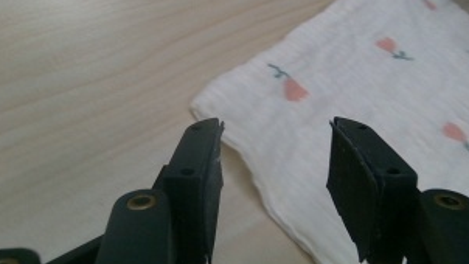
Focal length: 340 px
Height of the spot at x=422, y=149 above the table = 0.0 inches.
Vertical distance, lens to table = 5.6 inches.
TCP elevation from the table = 2.0 inches.
